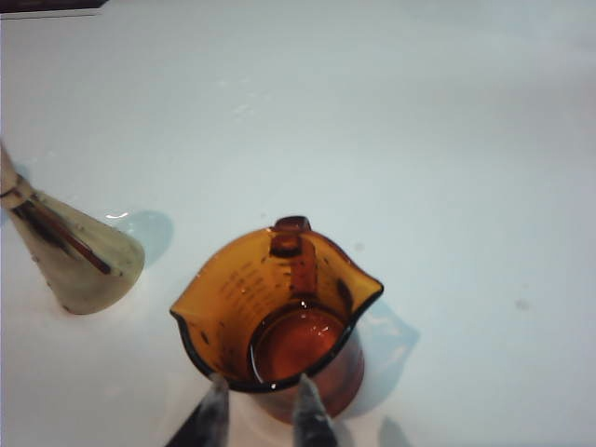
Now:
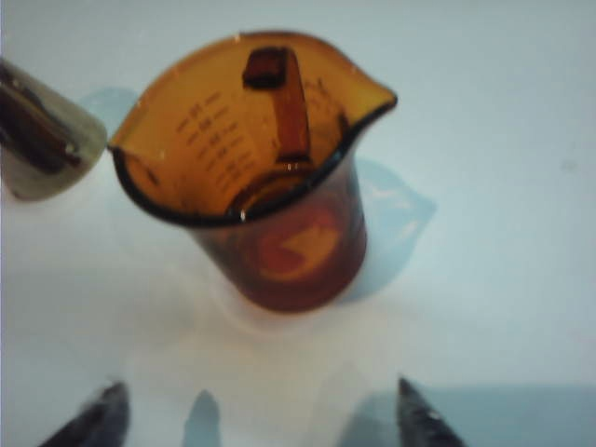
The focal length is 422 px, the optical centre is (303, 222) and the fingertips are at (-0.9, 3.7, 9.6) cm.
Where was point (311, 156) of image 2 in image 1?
[319, 296]
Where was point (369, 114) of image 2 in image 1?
[366, 299]
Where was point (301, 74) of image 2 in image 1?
[313, 250]
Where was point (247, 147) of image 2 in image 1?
[269, 291]
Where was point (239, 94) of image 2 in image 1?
[266, 260]
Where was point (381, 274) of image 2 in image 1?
[377, 391]
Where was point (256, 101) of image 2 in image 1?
[278, 263]
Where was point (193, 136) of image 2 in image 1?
[231, 292]
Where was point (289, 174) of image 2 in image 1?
[301, 308]
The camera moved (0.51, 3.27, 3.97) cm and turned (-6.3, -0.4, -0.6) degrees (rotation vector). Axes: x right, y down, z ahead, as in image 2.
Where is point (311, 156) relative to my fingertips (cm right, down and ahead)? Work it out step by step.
Same point in image 1: (319, 296)
Lens distortion: small
Without the rotation = (319, 296) rotated by (6.3, 0.4, 0.6) degrees = (321, 249)
Shift in y = 249 - 156 = 93 px
Pixels from centre = 249 - 222 = 27 px
Depth = (focal length * move down - pixels from centre * move ahead) / shift = (422 * 3.27 - 27 * 3.97) / 93 = (1379.94 - 107.19) / 93 = 1272.75 / 93 = 13.7 cm
Right of the camera = (x - centre x) * depth / focal length = (311 - 303) * 13.7 / 422 = 0.3 cm
Down from the camera = (y - centre y) * depth / focal length = (156 - 222) * 13.7 / 422 = -2.1 cm
From the fingertips = (right, down, depth) - fingertips = (0.3, -2.1, 13.7) - (-0.9, 3.7, 9.6) = (1.2, -5.8, 4.1) cm
Between the fingers? no
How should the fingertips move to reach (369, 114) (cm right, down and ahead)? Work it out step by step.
Same point in image 1: (366, 299)
Lens distortion: small
Without the rotation = (366, 299) rotated by (6.3, 0.4, 0.6) degrees = (368, 253)
Shift in y = 253 - 114 = 139 px
Pixels from centre = 253 - 222 = 31 px
Depth = (focal length * move down - pixels from centre * move ahead) / shift = (422 * 3.27 - 31 * 3.97) / 139 = (1379.94 - 123.07) / 139 = 1256.87 / 139 = 9.0 cm
Right of the camera = (x - centre x) * depth / focal length = (369 - 303) * 9.0 / 422 = 1.4 cm
Down from the camera = (y - centre y) * depth / focal length = (114 - 222) * 9.0 / 422 = -2.3 cm
From the fingertips = (right, down, depth) - fingertips = (1.4, -2.3, 9.0) - (-0.9, 3.7, 9.6) = (2.3, -6.0, -0.6) cm
Between the fingers? no
